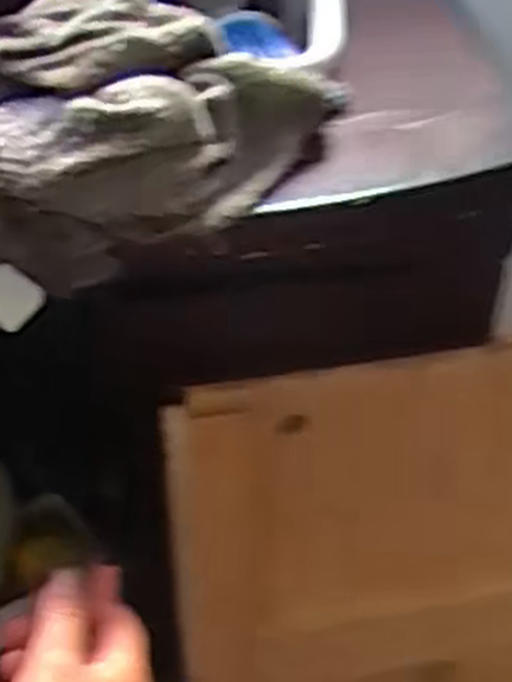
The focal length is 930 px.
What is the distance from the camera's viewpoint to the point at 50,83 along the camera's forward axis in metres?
0.427

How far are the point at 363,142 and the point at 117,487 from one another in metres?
0.496

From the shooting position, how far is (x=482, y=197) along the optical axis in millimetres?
501

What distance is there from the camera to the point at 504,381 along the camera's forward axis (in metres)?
0.587

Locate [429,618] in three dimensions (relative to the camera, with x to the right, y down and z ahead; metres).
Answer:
(0.128, 0.204, 0.680)

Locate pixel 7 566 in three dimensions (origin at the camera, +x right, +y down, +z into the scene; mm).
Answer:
(-212, 192, 772)

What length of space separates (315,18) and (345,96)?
172mm

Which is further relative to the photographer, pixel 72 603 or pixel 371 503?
pixel 371 503

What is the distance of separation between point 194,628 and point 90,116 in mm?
370

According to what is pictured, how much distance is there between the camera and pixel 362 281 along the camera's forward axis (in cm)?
59.5

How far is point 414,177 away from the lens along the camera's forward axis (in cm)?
47.7

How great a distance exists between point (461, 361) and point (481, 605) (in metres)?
0.216

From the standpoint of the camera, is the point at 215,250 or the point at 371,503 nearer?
the point at 215,250

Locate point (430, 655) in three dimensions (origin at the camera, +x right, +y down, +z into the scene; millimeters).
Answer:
(132, 237, 696)

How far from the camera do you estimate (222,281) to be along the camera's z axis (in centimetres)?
55.5

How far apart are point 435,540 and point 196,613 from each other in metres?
0.173

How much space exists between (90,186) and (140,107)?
0.133 feet

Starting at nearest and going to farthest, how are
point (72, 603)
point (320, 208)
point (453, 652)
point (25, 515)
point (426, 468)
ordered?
point (72, 603) → point (320, 208) → point (426, 468) → point (453, 652) → point (25, 515)

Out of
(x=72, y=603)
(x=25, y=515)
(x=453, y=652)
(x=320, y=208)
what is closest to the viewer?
(x=72, y=603)

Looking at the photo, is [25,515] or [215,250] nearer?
[215,250]

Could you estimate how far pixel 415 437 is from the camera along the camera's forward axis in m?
0.602

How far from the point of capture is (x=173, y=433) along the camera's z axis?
53.6 cm

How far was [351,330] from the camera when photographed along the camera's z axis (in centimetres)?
65.4
